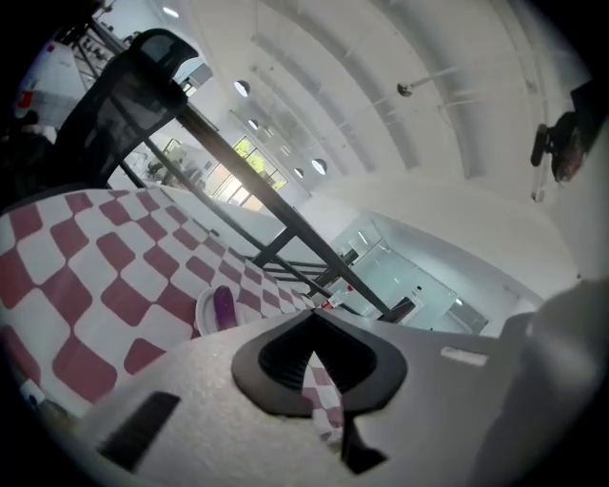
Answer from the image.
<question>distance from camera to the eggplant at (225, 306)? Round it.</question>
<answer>Around 31 centimetres.</answer>
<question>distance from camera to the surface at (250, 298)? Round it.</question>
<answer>Around 47 centimetres.</answer>
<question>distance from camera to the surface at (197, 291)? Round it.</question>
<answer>Around 31 centimetres.</answer>
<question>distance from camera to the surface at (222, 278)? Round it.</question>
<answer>Around 42 centimetres.</answer>
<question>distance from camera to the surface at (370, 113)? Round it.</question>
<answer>Around 256 centimetres.</answer>
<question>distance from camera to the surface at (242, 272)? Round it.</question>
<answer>Around 54 centimetres.</answer>
